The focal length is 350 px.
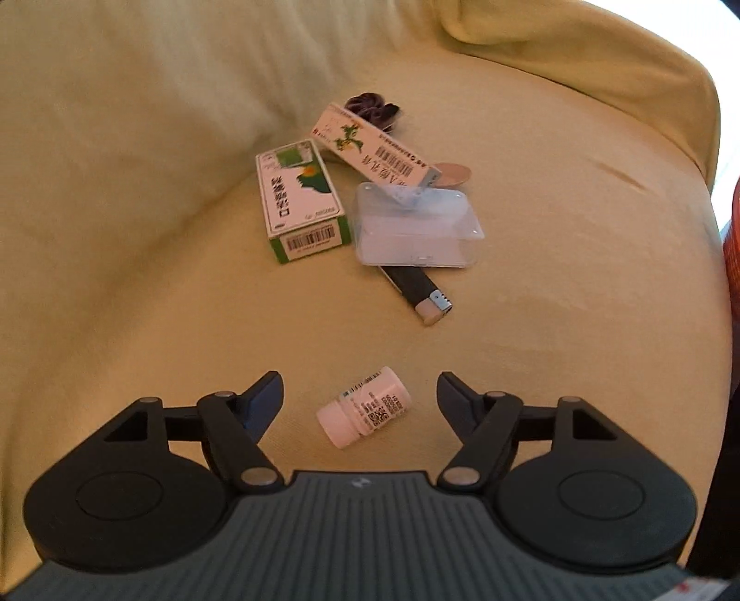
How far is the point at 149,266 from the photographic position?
253mm

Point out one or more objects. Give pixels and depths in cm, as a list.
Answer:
- boxes (301, 200): 24.8 cm

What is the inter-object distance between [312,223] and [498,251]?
0.144 m

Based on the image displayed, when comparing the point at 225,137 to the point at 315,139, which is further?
the point at 315,139

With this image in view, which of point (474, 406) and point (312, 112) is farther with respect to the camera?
point (312, 112)

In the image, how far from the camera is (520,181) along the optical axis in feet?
0.966

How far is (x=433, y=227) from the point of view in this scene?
9.19 inches

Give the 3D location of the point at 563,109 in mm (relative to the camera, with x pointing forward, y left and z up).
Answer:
(383, -294, 271)

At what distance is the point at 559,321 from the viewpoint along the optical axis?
21.8 cm

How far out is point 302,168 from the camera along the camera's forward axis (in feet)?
0.884

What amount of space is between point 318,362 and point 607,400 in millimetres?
202

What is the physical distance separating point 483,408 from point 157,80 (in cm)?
26.3

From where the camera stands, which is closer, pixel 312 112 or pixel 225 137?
pixel 225 137

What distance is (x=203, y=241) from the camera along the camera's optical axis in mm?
275

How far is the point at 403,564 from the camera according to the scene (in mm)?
39

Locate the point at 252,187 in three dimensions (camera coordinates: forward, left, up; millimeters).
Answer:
(306, 106, 102)

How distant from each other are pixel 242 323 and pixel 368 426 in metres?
0.115

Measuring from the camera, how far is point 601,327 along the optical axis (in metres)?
0.213
